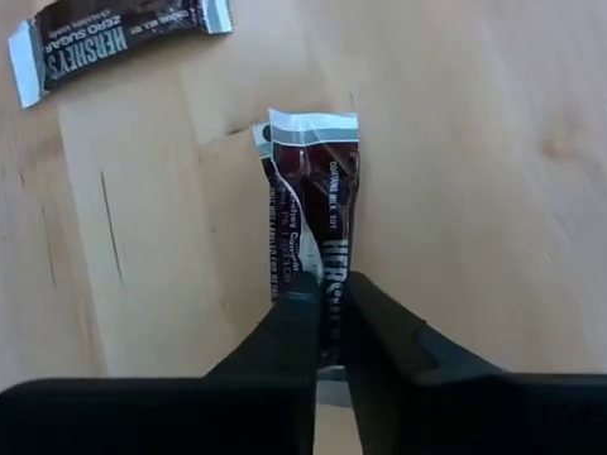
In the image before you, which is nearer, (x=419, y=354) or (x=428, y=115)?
(x=419, y=354)

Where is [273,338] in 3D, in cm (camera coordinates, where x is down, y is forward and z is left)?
(1.9, 6.9, 0.5)

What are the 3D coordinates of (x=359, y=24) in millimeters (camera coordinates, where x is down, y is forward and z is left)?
(-45, 91, -12)

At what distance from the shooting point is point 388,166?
0.089 metres

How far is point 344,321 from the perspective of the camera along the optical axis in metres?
0.093

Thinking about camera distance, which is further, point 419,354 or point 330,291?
point 330,291

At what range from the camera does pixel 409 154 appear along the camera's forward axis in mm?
89

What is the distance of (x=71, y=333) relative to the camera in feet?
0.318

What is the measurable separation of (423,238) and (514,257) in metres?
0.019

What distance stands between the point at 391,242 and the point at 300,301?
23mm

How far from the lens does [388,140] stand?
0.294 feet

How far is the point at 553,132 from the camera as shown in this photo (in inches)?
3.35

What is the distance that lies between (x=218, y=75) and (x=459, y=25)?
0.180ft

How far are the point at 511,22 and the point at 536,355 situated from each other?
7.0 centimetres

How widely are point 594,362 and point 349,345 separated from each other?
49 millimetres

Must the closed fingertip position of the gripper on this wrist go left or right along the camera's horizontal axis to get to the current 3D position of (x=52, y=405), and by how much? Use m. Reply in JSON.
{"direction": "left", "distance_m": 0.029}

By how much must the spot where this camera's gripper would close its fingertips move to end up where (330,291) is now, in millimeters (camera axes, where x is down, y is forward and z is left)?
(-4, -18, 3)

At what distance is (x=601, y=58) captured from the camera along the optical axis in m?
0.085

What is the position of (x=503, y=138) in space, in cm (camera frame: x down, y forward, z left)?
(-1.9, 8.6, -4.2)

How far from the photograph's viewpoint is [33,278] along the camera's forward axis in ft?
0.320

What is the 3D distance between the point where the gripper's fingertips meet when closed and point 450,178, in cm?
4.2

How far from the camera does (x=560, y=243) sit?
0.084 metres

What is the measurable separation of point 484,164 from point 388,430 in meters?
0.055
